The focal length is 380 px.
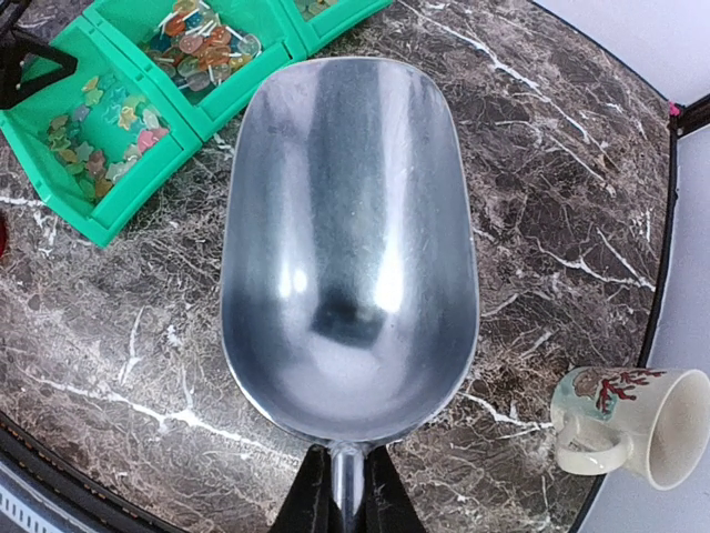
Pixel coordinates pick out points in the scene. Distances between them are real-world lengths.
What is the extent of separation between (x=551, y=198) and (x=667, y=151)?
24.9 cm

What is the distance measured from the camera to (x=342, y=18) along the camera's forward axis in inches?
11.96

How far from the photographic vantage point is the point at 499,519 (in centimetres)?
29.6

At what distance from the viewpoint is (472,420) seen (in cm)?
30.6

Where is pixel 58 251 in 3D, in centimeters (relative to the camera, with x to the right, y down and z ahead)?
(-26.9, -1.5, 28.7)

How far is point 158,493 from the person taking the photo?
10.67 inches

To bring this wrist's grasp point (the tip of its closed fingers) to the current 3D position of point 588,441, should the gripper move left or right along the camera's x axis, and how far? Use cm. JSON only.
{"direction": "right", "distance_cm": 20.0}

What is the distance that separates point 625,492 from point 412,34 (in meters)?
0.58

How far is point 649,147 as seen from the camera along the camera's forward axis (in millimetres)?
366

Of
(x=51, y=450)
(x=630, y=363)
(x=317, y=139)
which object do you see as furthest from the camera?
(x=630, y=363)

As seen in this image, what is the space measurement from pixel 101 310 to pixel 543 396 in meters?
0.41

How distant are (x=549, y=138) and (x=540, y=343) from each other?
21.3cm

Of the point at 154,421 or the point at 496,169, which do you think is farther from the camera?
the point at 496,169

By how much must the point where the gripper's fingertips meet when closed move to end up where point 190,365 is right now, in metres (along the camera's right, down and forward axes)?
(-0.128, 0.029, 0.196)

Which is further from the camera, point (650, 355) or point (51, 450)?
point (650, 355)

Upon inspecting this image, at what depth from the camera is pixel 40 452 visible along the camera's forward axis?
0.26 meters

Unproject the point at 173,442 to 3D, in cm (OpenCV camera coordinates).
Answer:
(-14.7, 15.0, 28.0)

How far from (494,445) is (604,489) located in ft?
0.72

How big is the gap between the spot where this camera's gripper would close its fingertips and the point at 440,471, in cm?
25.7

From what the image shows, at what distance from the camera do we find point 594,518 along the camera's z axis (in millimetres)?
329

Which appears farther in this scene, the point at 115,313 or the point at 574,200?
the point at 574,200

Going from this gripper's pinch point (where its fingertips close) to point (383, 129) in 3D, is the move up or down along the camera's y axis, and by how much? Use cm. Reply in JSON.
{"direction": "up", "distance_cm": 9.4}

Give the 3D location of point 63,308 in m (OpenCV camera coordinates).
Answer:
(-0.258, 0.037, 0.282)

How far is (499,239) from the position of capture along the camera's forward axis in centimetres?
32.7

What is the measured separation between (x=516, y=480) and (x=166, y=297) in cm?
36.4

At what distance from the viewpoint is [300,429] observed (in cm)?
9.0

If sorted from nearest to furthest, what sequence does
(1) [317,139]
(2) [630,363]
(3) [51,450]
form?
(1) [317,139] < (3) [51,450] < (2) [630,363]
